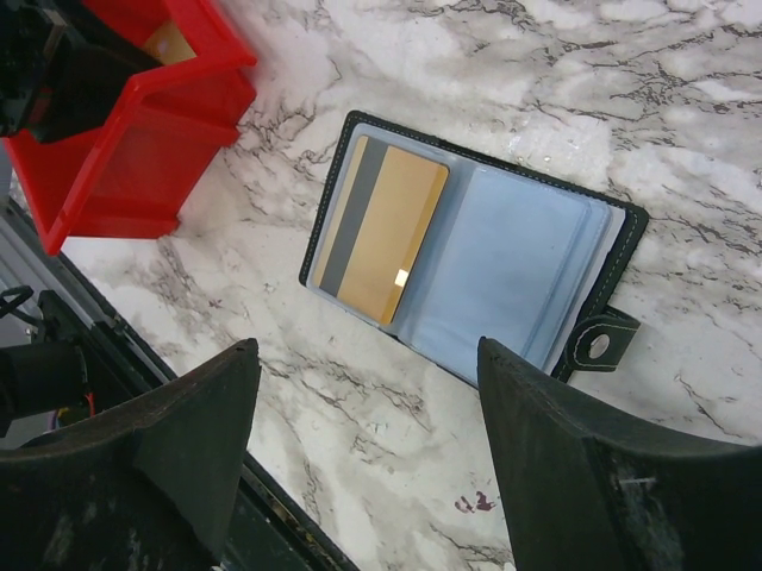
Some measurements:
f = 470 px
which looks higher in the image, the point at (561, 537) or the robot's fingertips The robot's fingertips
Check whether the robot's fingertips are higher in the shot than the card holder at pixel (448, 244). No
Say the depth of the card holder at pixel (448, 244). 223 mm
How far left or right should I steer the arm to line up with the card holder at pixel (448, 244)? Right by 36 mm
